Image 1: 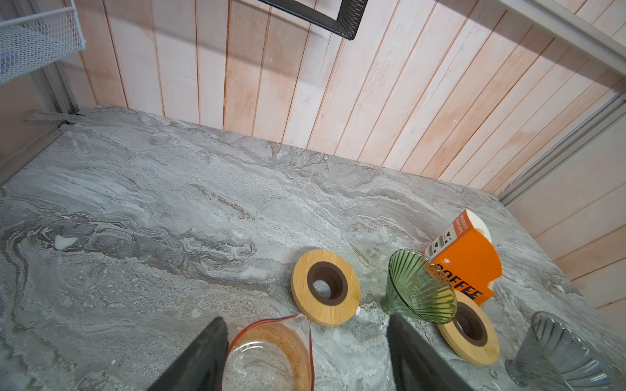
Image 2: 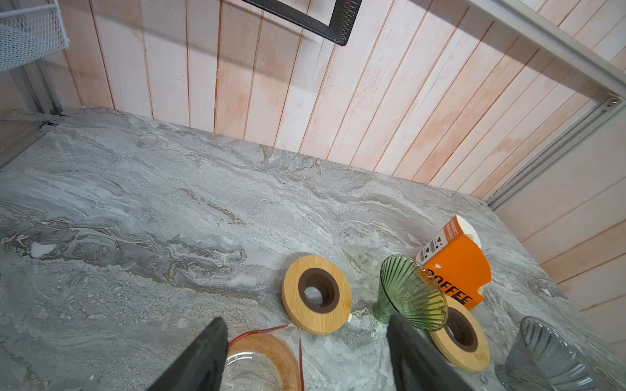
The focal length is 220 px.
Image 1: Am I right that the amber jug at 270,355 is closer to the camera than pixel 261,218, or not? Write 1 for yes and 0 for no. 1
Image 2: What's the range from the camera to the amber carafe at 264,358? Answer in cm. 25.1 centimetres.
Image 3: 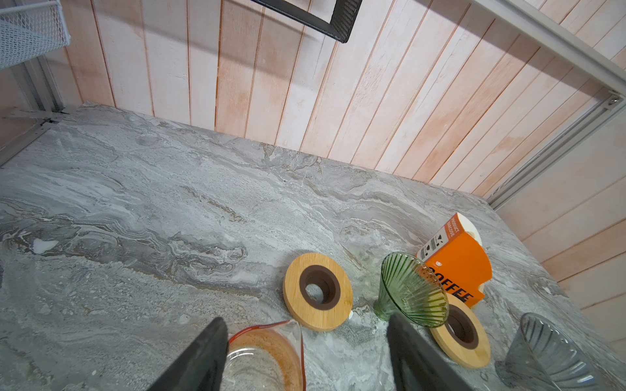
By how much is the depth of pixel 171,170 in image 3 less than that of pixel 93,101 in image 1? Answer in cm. 5.8 centimetres.
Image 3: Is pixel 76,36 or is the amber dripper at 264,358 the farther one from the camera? Pixel 76,36.
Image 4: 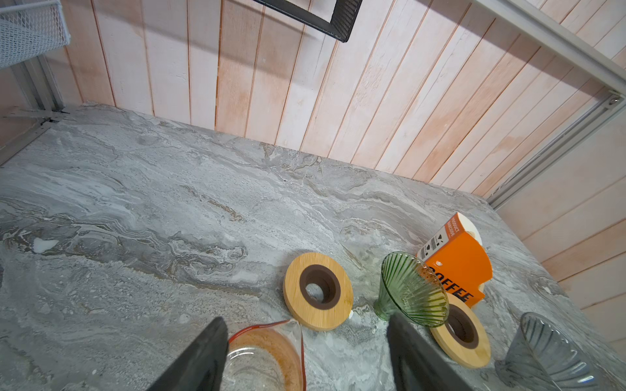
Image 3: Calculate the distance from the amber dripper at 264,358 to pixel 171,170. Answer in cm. 31.8 centimetres.
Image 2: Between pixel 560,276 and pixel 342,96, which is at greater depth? Pixel 560,276.
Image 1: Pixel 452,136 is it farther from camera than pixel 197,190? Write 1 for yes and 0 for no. 1
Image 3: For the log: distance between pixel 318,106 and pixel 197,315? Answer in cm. 43.2 centimetres.
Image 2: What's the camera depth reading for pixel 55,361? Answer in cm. 19.8 centimetres.
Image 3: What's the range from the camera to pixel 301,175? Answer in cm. 49.7 centimetres.
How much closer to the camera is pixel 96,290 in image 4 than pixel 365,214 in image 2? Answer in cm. 24.7 centimetres.
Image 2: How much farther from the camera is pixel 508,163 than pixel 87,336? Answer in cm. 45.9 centimetres.
